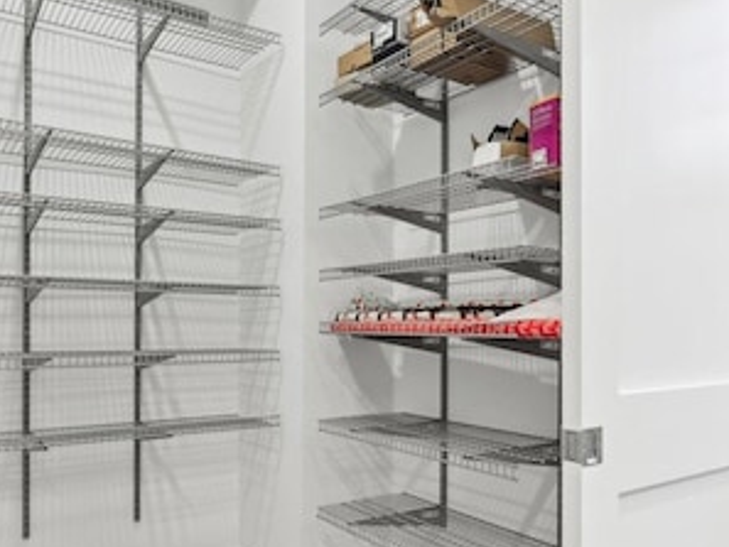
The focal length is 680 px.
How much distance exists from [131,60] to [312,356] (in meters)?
1.28

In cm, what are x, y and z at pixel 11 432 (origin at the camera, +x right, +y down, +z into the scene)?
(-117, 53, 219)

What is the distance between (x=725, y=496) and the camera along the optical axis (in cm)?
148

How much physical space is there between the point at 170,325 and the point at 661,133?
6.01ft

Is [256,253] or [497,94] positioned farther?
[256,253]

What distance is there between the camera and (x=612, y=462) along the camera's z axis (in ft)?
3.97

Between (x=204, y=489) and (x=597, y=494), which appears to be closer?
(x=597, y=494)

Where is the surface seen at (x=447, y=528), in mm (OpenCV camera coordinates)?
(262, 820, 2160)

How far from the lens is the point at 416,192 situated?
2.04 m

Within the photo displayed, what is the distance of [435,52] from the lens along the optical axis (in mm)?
1909

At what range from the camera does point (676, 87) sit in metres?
1.40

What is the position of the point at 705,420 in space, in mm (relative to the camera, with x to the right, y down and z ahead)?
(696, 305, 1415)

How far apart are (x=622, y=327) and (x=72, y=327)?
6.09 ft

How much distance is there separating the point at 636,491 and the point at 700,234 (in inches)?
21.6

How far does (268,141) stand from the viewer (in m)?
2.60

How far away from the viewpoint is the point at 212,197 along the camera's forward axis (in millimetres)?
2674

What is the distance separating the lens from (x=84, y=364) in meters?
2.35

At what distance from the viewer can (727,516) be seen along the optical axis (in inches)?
58.4

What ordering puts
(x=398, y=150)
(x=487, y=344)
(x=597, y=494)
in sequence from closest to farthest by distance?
1. (x=597, y=494)
2. (x=487, y=344)
3. (x=398, y=150)

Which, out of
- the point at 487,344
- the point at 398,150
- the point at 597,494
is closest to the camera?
the point at 597,494

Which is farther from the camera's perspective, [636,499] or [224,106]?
[224,106]

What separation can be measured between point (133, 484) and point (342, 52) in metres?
1.77

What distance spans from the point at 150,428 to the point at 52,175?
0.94 metres
